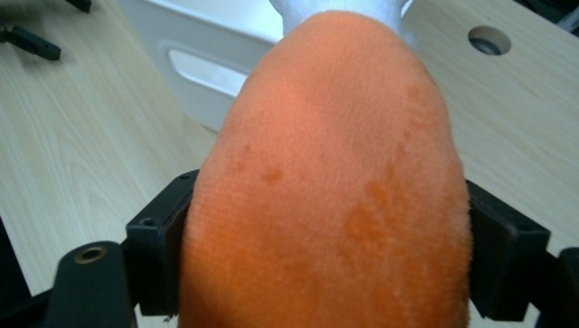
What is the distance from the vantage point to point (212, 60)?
0.181 meters

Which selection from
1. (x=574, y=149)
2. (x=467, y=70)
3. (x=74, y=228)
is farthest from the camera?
(x=467, y=70)

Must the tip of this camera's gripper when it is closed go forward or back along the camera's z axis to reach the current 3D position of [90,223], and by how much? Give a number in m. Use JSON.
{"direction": "forward", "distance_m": 0.146}

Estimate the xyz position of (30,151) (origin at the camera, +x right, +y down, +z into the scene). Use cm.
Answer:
(-25.4, -1.2, 28.9)

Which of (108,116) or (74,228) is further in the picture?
(108,116)

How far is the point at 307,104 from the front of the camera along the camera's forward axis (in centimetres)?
6.5

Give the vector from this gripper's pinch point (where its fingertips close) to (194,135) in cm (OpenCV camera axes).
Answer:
(-10.3, -3.4, 18.3)

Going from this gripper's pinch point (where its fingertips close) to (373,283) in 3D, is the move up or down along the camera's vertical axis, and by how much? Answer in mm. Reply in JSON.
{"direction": "down", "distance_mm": 16}

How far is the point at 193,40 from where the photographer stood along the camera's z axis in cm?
17.2

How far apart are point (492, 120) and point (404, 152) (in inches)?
11.98

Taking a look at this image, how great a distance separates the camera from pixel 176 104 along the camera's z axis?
1.023ft

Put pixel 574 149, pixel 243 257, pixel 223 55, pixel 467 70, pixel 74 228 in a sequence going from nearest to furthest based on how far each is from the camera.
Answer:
pixel 243 257, pixel 223 55, pixel 74 228, pixel 574 149, pixel 467 70

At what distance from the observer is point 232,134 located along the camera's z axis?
70mm

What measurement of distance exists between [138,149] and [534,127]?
39.6 centimetres

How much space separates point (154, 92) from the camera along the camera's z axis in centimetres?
31.9

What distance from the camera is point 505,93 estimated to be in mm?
316

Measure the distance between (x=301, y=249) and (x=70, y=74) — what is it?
1.267 ft

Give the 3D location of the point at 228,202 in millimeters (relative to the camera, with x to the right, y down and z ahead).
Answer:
(-13, 8, 63)

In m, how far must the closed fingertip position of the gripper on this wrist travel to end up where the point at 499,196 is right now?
0.240

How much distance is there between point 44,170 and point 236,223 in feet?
1.023

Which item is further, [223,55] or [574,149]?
[574,149]

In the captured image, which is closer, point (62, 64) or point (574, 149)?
point (574, 149)

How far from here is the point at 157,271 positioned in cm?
6.6

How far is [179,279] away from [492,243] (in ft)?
0.240

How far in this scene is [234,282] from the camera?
5.9 centimetres

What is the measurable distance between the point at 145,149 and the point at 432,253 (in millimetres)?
286

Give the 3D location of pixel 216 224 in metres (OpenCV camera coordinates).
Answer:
(-0.015, 0.013, 0.063)
